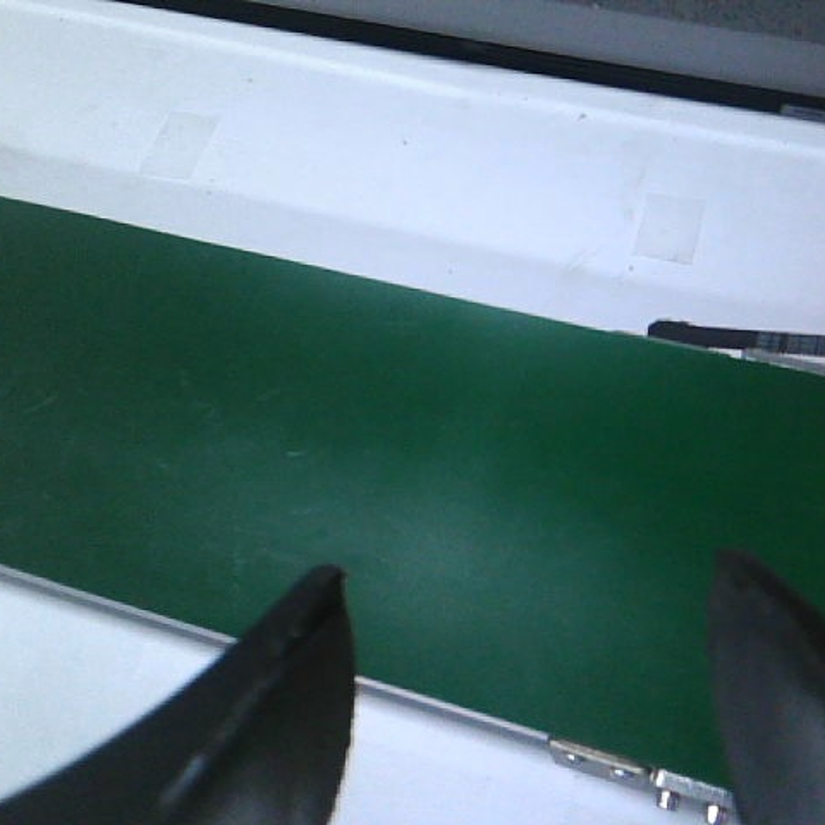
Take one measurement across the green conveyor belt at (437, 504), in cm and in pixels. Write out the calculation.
Real size ≈ 14.3 cm
Edges: (398, 685), (480, 307)
Size in pixels = √((480 − 398)² + (685 − 307)²) = 387 px
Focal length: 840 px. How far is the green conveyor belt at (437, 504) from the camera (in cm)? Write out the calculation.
Distance = focal length × real size ÷ size in pixels = 840 × 14.3 ÷ 387 = 31.0 cm
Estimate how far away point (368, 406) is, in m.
0.318
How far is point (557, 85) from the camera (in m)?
0.482
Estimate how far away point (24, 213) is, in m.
0.370
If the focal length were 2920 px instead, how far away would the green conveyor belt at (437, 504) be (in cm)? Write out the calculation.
Distance = focal length × real size ÷ size in pixels = 2920 × 14.3 ÷ 387 = 107.9 cm
